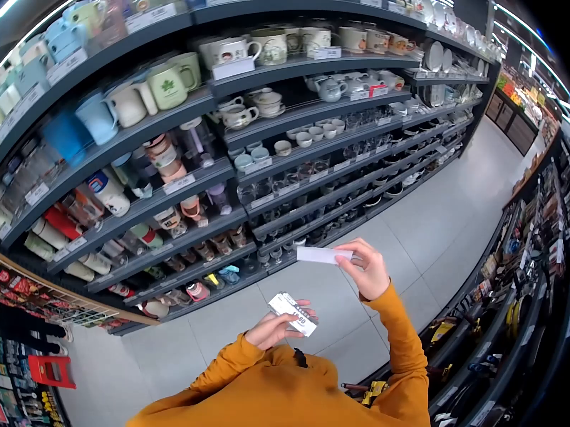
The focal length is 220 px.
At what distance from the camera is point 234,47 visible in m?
0.386

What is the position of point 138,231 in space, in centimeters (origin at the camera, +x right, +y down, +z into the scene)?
(-56.3, 6.7, 70.8)

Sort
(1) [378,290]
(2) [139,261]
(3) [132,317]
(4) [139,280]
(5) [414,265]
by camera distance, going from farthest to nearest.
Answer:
(5) [414,265] → (3) [132,317] → (4) [139,280] → (2) [139,261] → (1) [378,290]

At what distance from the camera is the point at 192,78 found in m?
0.433

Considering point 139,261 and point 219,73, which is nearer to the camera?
point 219,73

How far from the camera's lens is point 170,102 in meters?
0.412

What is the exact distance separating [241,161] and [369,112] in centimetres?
63.6

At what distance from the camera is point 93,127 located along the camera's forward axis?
0.335m

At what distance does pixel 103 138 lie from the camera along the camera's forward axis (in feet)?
1.242

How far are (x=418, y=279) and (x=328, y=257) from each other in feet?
5.194

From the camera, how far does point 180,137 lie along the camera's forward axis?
2.043ft

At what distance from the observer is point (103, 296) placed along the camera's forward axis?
2.651ft

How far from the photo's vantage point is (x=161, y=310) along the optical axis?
3.975 feet

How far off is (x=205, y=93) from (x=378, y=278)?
53.6 cm

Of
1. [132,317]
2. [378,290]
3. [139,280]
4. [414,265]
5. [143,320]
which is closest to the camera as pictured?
[378,290]

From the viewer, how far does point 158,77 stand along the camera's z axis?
13.95 inches

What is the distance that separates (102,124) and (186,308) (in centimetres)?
132.8

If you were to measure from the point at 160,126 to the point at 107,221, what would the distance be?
39.7cm

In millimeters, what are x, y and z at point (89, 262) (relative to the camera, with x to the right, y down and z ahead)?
(-791, 201, 611)

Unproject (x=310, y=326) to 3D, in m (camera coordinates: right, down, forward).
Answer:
(0.056, 0.219, 0.385)

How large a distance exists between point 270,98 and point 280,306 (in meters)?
0.560

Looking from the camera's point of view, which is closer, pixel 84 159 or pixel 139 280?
pixel 84 159

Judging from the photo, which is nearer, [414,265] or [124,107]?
[124,107]
